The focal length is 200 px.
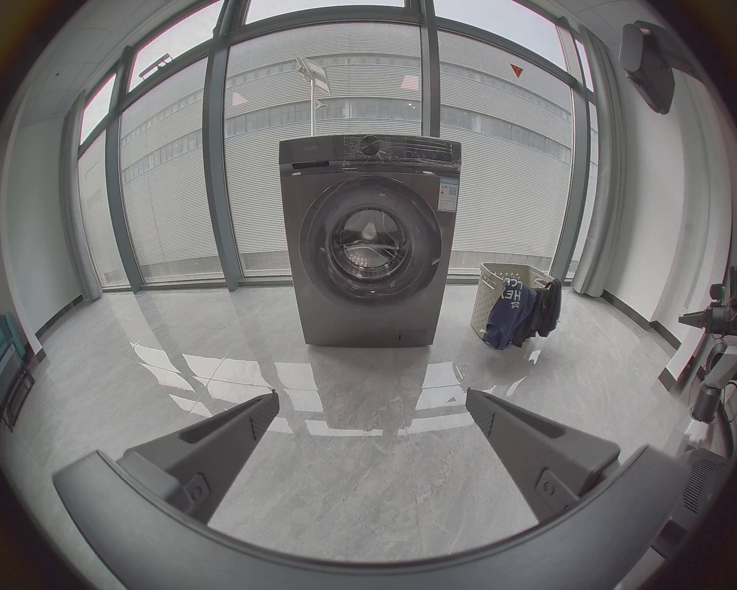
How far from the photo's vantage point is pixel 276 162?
114.6 centimetres

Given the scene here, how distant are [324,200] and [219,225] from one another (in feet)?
3.685

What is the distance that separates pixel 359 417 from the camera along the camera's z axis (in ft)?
1.985

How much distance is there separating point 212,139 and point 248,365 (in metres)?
1.489

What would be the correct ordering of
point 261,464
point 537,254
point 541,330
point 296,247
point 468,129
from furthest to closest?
point 537,254 → point 468,129 → point 541,330 → point 296,247 → point 261,464

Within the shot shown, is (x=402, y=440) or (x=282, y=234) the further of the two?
(x=282, y=234)

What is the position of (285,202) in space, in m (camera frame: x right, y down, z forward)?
(-0.275, -0.308, 0.604)

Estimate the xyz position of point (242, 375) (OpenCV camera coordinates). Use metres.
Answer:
(-0.530, 0.344, 0.727)

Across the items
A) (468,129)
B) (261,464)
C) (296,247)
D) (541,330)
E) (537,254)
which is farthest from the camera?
(537,254)

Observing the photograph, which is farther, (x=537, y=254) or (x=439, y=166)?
(x=537, y=254)

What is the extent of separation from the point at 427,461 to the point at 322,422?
13.74 inches

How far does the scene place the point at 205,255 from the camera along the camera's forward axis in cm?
140.5

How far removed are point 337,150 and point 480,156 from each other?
4.112ft

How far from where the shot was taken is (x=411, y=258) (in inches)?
27.59

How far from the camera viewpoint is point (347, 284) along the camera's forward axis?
750mm

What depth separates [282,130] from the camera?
1046mm

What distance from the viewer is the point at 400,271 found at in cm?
72.7

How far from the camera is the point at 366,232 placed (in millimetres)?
670

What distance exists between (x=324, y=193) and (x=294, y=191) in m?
0.101

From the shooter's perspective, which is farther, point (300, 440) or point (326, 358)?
point (326, 358)

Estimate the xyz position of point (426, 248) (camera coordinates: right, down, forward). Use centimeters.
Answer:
(20.7, -16.4, 68.0)

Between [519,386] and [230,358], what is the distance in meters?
1.292

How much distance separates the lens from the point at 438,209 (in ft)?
2.003
